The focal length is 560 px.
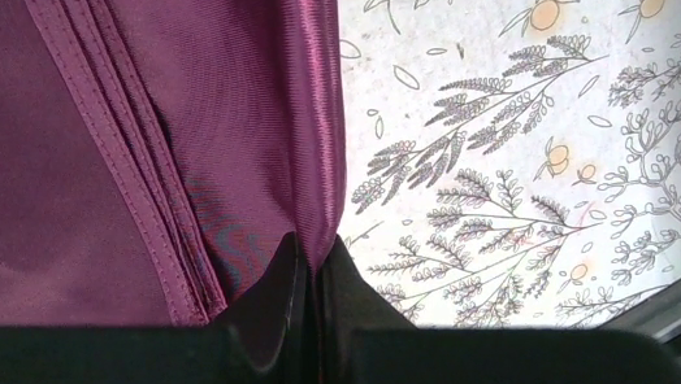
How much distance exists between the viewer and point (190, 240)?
18.3 centimetres

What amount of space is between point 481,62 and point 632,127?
8.4cm

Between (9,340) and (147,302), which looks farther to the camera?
(147,302)

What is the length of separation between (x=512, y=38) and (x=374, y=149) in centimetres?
6.3

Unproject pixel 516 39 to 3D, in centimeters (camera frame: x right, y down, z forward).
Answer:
(6.3, -5.4, 19.8)

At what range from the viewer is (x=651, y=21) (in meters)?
0.213

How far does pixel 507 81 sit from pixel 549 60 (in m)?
0.018

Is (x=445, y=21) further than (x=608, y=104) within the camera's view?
No

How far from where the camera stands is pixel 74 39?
0.148m

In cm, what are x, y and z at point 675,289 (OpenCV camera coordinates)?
(17.7, 5.2, 30.1)

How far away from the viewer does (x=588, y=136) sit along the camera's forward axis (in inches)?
9.08

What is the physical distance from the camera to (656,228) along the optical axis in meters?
0.273

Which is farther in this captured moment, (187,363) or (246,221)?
(246,221)

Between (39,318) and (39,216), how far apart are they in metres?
0.039

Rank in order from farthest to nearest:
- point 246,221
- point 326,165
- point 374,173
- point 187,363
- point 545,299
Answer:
point 545,299 > point 374,173 > point 246,221 > point 326,165 > point 187,363

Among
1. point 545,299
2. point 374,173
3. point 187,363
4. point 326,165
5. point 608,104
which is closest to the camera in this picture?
point 187,363

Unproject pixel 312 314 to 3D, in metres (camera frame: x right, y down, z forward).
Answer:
(-0.005, 0.021, 0.097)

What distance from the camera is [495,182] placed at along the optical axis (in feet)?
0.741

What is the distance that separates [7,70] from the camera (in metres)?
0.147

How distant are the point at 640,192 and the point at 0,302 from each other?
0.854ft

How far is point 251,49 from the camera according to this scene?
0.511ft

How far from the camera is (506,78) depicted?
0.204 m
